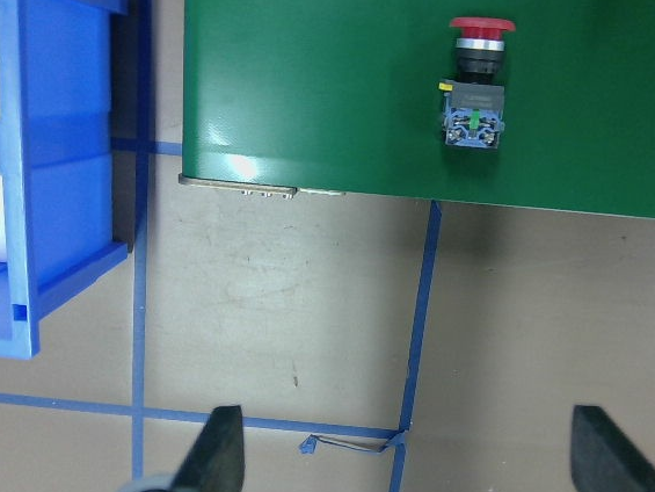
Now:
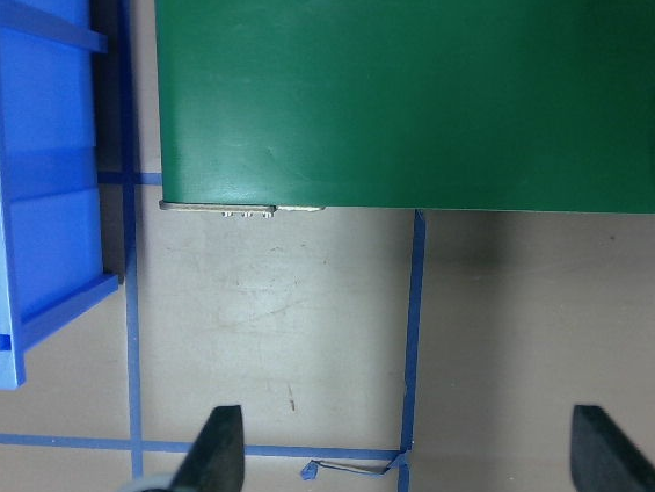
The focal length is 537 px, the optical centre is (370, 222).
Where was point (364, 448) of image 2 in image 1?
[363, 426]
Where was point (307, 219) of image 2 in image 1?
[324, 201]
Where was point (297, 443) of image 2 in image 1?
[297, 418]
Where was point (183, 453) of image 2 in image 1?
[184, 421]
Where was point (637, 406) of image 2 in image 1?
[631, 401]
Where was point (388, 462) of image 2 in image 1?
[386, 440]
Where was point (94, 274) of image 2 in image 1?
[104, 242]
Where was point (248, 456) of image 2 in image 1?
[249, 430]
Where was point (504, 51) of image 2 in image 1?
[541, 46]
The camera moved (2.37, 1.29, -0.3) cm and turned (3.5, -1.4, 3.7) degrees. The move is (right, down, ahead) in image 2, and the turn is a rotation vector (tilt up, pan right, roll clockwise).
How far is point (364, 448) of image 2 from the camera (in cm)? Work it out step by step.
In image 1: (363, 426)
Lens distortion: small
With the camera's turn undone = (363, 426) rotated by (-3.5, 1.4, -3.7) degrees = (391, 464)
Parallax in x = 391 - 364 = 27 px
Pixels from centre = 391 - 370 = 21 px
Depth = (focal length × move right - pixels from centre × move ahead) / parallax = (537 × 2.37 - 21 × (-0.3)) / 27 = (1272.69 - (-6.3)) / 27 = 1278.99 / 27 = 47.4 cm
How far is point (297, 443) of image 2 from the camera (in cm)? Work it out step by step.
In image 1: (297, 418)
Lens distortion: small
With the camera's turn undone = (297, 418) rotated by (-3.5, 1.4, -3.7) degrees = (323, 459)
Parallax in x = 323 - 297 = 26 px
Pixels from centre = 323 - 370 = -47 px
Depth = (focal length × move right - pixels from centre × move ahead) / parallax = (537 × 2.37 - (-47) × (-0.3)) / 26 = (1272.69 - 14.1) / 26 = 1258.59 / 26 = 48.4 cm
